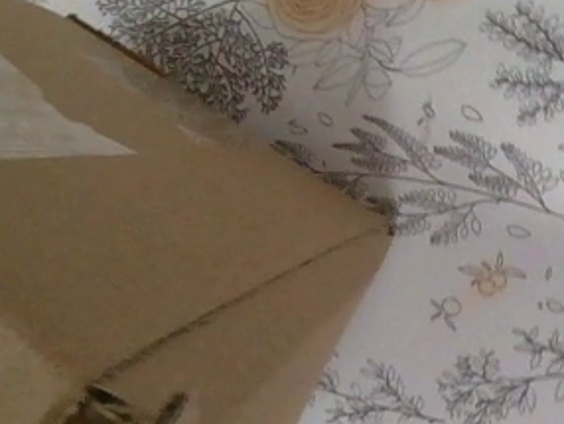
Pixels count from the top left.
The real-world distance between the point at (450, 184) and the point at (346, 168) is approximately 0.035 m.
Along the camera's viewing axis, the point at (302, 421) is 0.259 m out.
The camera sees the point at (476, 371) at a depth of 0.228 m.
In camera coordinates, the point at (450, 184) has a depth of 0.229 m.
The camera depth at the point at (541, 200) is 0.215 m.
From the lens, the point at (448, 393) is about 0.233 m away.
Relative to the camera, the point at (480, 391) sits at a depth of 0.227 m.
